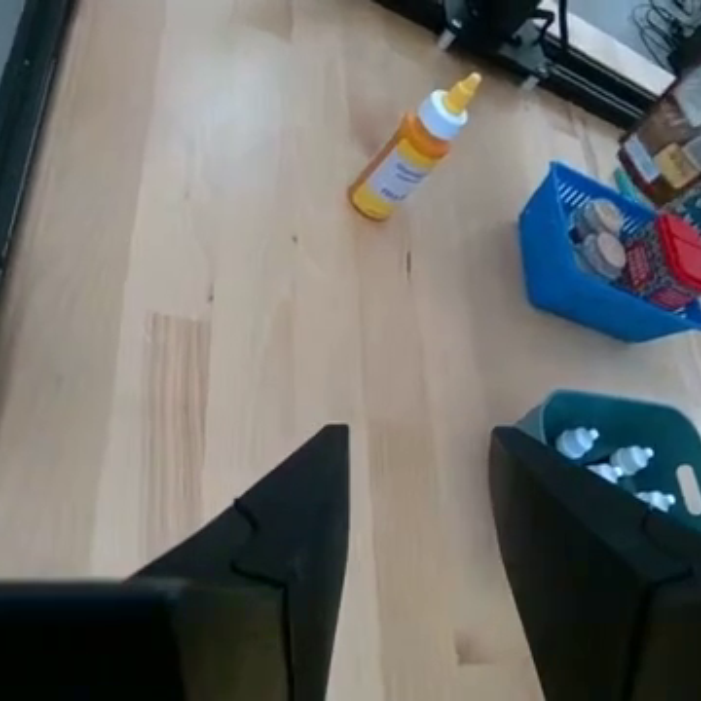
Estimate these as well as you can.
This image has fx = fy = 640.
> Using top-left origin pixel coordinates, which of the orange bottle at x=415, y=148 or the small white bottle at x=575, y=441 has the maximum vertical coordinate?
the small white bottle
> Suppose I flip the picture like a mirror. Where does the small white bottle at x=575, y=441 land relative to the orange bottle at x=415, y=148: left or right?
left
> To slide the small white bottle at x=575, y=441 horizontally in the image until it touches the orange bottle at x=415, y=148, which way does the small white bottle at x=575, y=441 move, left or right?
left
